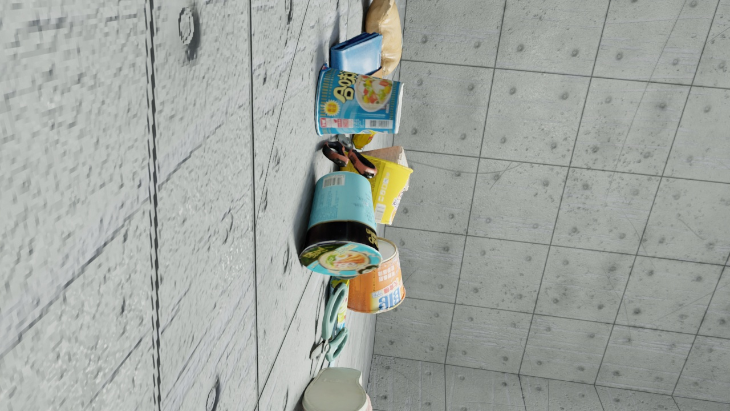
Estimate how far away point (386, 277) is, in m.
1.059
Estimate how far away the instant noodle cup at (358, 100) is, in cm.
71.6
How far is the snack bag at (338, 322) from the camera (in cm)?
104.9
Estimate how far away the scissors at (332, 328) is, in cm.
94.3
